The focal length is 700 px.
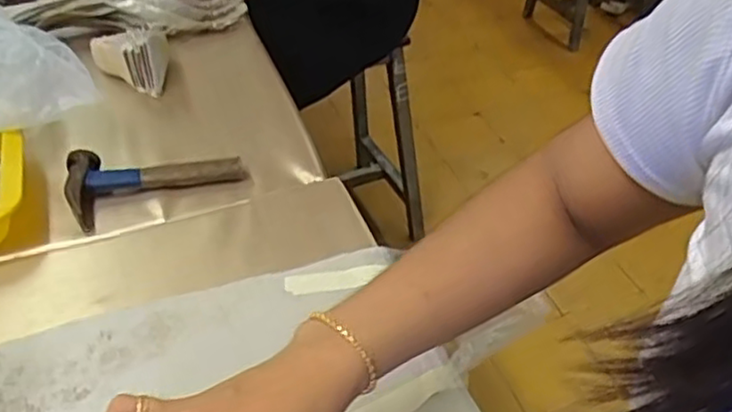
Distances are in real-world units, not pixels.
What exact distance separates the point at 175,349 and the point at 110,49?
0.399 meters

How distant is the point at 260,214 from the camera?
2.026 ft

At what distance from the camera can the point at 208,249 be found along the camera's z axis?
0.597m

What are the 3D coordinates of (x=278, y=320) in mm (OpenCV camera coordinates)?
(-67, 87, 532)

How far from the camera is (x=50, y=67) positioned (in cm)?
65.5

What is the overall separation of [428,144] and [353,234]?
1.256 meters

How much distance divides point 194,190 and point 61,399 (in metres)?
0.233

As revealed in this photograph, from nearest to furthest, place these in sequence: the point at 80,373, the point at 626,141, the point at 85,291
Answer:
the point at 626,141
the point at 80,373
the point at 85,291

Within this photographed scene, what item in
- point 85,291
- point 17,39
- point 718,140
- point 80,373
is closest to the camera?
point 718,140

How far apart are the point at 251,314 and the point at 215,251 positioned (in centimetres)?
8.9

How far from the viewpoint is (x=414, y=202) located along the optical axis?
1.675m

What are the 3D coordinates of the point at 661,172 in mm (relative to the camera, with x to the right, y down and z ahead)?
(137, -15, 324)

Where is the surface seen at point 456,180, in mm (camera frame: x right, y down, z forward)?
(243, -68, 1875)

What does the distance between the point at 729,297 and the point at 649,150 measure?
0.345ft

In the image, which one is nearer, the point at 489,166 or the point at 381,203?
the point at 381,203

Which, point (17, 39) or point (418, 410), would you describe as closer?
point (418, 410)

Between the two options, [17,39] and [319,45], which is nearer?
[17,39]

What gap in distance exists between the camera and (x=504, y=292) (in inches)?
16.67

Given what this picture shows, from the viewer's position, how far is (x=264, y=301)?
0.535 meters

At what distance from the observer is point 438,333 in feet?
1.347

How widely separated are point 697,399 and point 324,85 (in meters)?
1.066

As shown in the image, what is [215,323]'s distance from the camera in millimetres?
524

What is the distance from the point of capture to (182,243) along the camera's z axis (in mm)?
604
